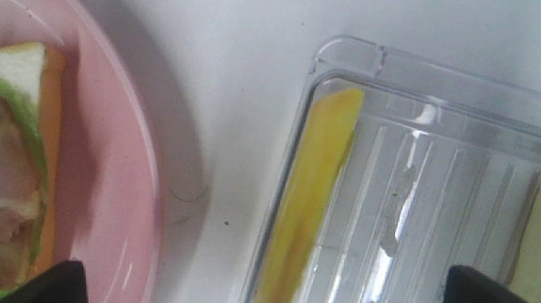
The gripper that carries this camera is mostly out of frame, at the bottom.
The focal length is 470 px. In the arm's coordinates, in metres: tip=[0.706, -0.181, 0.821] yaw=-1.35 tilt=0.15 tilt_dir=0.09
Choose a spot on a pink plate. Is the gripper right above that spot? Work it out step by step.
Pink plate: at (109, 216)
Spot straight below the gripper: (268, 297)
Offset right in the picture ≈ -0.060 m
Offset up in the picture ≈ -0.002 m
Picture right, in the arm's axes = (cos(yaw), sin(yaw)) = (cos(-1.35), sin(-1.35)) = (0.219, -0.976)
Picture up, in the arm's axes = (-sin(yaw), cos(yaw)) = (0.976, 0.219)
Move = offset right × picture right + offset up × picture up = -0.060 × (0.219, -0.976) + (-0.002) × (0.976, 0.219) = (-0.015, 0.058) m
Goal = tip + move = (0.706, -0.181) + (-0.015, 0.058) = (0.691, -0.123) m
Length of the move = √((-0.015)² + 0.058²) = 0.060 m
Lined up (within 0.02 m)? 0.060 ≥ 0.02, so no
